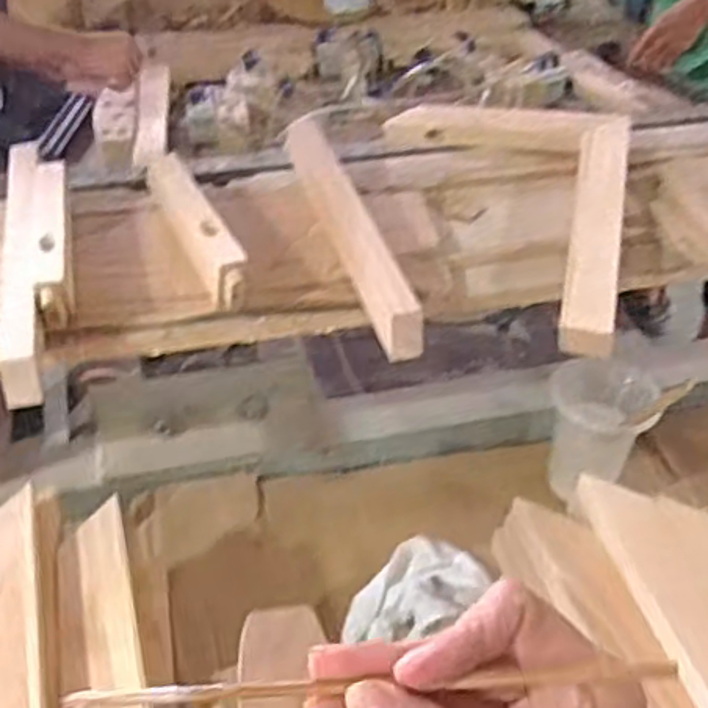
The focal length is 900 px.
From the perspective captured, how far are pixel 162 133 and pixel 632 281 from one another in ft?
2.530

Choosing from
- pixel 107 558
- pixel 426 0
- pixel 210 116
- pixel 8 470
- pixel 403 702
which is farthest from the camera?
pixel 426 0

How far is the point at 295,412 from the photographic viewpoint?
1.024 m

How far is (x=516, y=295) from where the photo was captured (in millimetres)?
906

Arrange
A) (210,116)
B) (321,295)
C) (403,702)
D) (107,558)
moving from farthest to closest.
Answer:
(210,116) → (321,295) → (107,558) → (403,702)

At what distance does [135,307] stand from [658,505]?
0.502 metres

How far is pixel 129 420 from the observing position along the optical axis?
989 mm

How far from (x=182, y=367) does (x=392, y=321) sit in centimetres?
32.4

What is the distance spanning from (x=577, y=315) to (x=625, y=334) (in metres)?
1.319

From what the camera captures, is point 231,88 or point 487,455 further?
point 231,88

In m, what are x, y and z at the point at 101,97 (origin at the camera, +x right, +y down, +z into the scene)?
(-0.403, -0.408, 1.417)

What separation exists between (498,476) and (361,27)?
948 mm

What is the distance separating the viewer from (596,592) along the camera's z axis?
0.723m

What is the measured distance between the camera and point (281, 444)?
1.007 m

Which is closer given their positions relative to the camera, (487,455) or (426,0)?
(487,455)

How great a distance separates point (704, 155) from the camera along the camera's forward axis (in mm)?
1046

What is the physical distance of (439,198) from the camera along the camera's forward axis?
1.036m

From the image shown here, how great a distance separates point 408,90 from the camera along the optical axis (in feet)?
5.194

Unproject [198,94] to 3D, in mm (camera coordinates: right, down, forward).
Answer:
(-246, -409, 1408)

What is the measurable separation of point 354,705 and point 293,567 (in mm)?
642

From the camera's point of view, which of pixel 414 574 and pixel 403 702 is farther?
pixel 414 574

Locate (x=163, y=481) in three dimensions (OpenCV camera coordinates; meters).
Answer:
(-0.209, 0.140, 0.982)

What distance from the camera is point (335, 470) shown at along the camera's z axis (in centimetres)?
101.6
